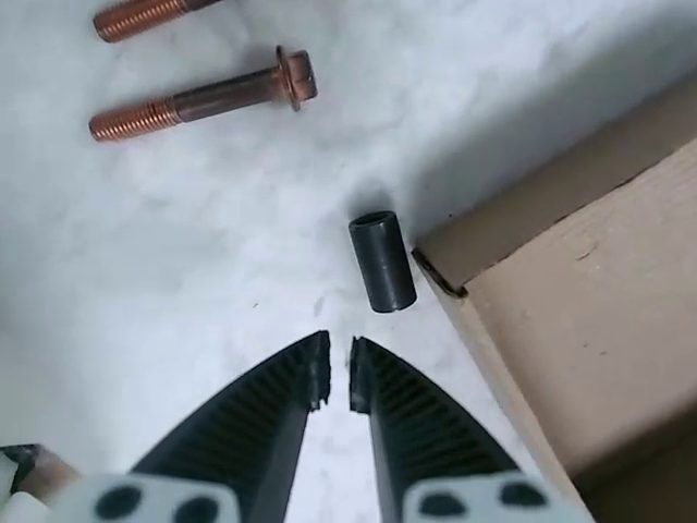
Is the point at (625, 234) more in the foreground than the point at (489, 233)? True or false?
Answer: False
How far is the black sleeve seen at (381, 263) from the point at (181, 363), in mm?
Answer: 86 millimeters
From the camera, how far is the point at (38, 295), in mm?
Answer: 172 millimeters
Estimate the distance that separates the point at (489, 233) and the point at (318, 147). (in mm)
Answer: 65 millimeters
